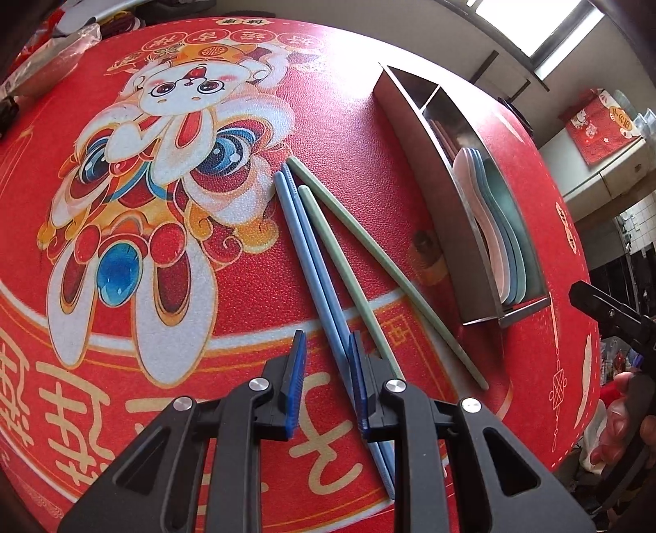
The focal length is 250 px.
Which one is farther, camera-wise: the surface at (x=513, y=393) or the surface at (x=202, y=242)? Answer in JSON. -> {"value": "surface at (x=513, y=393)"}
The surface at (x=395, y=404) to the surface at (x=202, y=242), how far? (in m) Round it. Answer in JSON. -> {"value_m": 0.13}
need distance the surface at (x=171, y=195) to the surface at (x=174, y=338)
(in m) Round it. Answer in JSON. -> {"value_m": 0.09}
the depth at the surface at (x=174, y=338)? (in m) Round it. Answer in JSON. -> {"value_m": 0.11}
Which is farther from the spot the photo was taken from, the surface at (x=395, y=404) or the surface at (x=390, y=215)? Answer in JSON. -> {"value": "surface at (x=390, y=215)"}
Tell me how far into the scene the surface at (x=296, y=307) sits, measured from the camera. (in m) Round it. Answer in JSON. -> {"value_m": 0.14}
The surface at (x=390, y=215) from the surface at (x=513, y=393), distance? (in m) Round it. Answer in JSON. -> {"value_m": 0.19}
